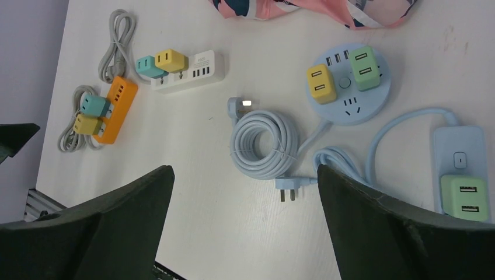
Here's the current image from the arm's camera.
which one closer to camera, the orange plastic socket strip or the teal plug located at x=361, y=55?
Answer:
The nearer one is the teal plug.
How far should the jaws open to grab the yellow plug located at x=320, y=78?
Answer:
roughly 2.9 centimeters
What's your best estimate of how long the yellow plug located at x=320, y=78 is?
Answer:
4.8 centimeters or so.
